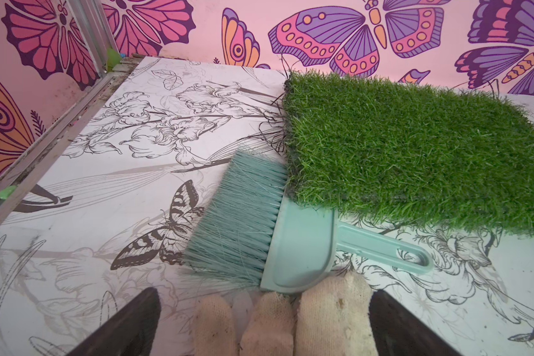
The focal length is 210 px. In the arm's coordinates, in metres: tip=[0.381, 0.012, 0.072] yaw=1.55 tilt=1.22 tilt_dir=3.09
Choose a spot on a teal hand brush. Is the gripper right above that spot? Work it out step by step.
Teal hand brush: at (266, 242)
Where the gripper would land: (259, 326)
Error right in the image ≈ 0.006 m
Error up in the image ≈ 0.056 m
Image right, in the arm's axes = (cos(yaw), sin(yaw)) = (cos(1.55), sin(1.55)) = (0.021, 1.000)
Image up, in the arm's axes = (-sin(yaw), cos(yaw)) = (-1.000, 0.021)
Move = error right · image right + error up · image up = 0.006 · (0.021, 1.000) + 0.056 · (-1.000, 0.021) = (-0.056, 0.007) m
Target = tip + move = (0.381, 0.012) + (-0.056, 0.007) = (0.325, 0.019) m
Length of the move = √((-0.056)² + 0.007²) = 0.056 m
Lined up (within 0.02 m)? 0.056 ≥ 0.02, so no
